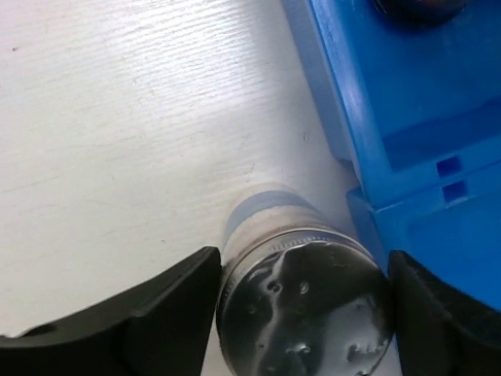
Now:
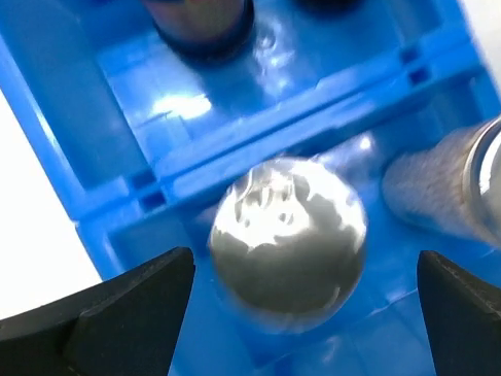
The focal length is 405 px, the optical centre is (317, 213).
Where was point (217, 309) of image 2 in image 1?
hidden
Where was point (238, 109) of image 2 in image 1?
[425, 83]
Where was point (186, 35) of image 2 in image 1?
[440, 0]
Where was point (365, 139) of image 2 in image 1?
out of view
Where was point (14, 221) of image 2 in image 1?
[172, 176]
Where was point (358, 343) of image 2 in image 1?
out of view
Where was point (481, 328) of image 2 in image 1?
on the gripper
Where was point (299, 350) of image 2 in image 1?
hidden
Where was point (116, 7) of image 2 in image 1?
out of view
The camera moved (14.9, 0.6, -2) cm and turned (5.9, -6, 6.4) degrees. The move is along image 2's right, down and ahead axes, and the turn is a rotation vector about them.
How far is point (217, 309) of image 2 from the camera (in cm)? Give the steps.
In image 1: hidden, so can't triangulate
Estimated depth: about 27.8 cm
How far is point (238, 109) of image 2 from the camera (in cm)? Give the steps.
In image 1: (425, 83)
Lens distortion: small
Without the rotation = (425, 83) rotated by (-5.9, 6, -6.4) degrees = (455, 111)
Disparity in x = 455 - 238 = 217 px
Pixels from centre = 455 - 317 = 138 px
Depth = (focal length * move right - pixels from centre * move ahead) / disparity = (405 * 14.9 - 138 * (-2)) / 217 = (6034.5 - (-276)) / 217 = 6310.5 / 217 = 29.1 cm
